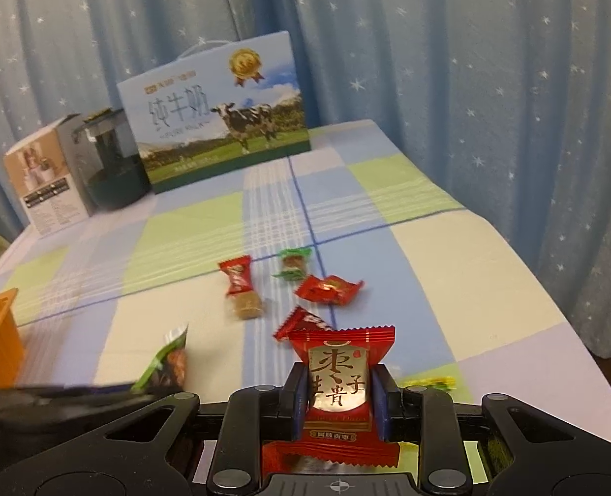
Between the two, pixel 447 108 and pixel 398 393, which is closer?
pixel 398 393

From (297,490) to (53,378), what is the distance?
353mm

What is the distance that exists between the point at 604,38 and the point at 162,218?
94.1cm

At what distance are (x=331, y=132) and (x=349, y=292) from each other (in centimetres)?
44.6

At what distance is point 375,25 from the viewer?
620 millimetres

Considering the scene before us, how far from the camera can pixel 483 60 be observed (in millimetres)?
600

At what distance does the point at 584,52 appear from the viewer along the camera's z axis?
1.796 feet

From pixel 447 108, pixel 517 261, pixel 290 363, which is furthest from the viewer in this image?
pixel 447 108

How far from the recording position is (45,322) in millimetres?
362

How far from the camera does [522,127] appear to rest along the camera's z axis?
657mm

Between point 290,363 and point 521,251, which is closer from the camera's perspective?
point 290,363

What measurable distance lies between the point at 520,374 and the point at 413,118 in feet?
2.04

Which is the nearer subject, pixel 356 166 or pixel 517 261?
pixel 517 261

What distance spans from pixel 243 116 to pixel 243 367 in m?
0.41

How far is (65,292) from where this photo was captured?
0.40m

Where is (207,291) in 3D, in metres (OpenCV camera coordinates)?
(-0.094, 0.040, 0.342)

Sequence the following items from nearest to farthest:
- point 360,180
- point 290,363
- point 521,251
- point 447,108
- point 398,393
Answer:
point 398,393 < point 290,363 < point 360,180 < point 447,108 < point 521,251

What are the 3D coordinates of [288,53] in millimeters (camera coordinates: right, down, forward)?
(-31, -294, 500)

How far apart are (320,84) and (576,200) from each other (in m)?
0.71

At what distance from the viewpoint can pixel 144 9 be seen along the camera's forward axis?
26.19 inches

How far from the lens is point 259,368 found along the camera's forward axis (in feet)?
0.84

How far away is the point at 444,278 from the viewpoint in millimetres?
291

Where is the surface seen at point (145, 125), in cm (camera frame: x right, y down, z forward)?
(-25.6, -19.9, 52.7)
